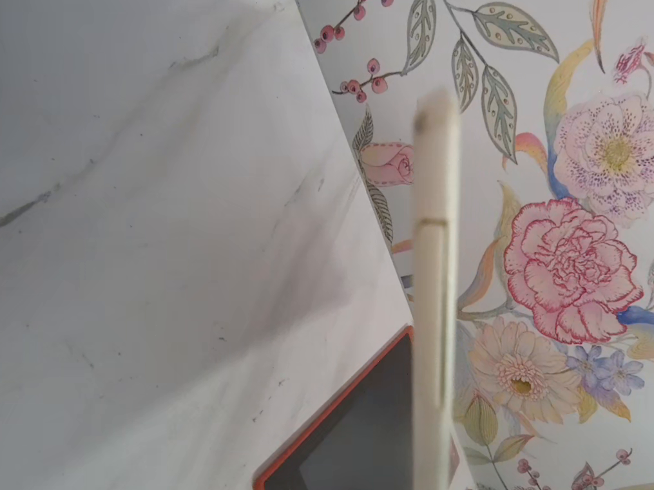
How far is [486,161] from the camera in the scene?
1.430 ft

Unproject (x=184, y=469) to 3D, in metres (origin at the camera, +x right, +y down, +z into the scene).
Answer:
(-0.062, 0.095, 0.207)

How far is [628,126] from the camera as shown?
0.361 m

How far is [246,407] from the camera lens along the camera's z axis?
24.2cm

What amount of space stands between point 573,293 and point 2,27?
45.1 cm

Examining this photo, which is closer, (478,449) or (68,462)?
(68,462)

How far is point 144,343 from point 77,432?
1.61 inches

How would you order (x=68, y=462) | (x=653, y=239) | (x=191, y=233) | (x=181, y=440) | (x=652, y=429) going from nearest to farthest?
(x=68, y=462) < (x=181, y=440) < (x=191, y=233) < (x=653, y=239) < (x=652, y=429)

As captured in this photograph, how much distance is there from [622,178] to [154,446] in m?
0.418

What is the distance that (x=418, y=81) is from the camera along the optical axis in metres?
0.458

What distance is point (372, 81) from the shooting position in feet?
1.588

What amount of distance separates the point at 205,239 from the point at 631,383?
438 mm

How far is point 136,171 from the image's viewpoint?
0.782 ft

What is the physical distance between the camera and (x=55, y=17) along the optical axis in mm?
232

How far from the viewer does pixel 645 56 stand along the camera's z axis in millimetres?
346

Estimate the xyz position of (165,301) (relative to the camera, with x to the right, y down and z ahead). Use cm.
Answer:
(-7.3, 2.6, 22.8)

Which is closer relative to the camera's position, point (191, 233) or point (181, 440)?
point (181, 440)

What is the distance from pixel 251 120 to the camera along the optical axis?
318mm

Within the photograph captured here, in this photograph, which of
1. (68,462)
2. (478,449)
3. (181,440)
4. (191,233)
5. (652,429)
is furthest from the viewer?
(478,449)

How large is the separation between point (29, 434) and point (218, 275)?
10.5 cm

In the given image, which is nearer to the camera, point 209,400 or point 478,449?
point 209,400

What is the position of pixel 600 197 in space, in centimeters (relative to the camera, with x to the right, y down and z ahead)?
(26.9, -4.6, 38.5)

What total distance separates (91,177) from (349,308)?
185 millimetres
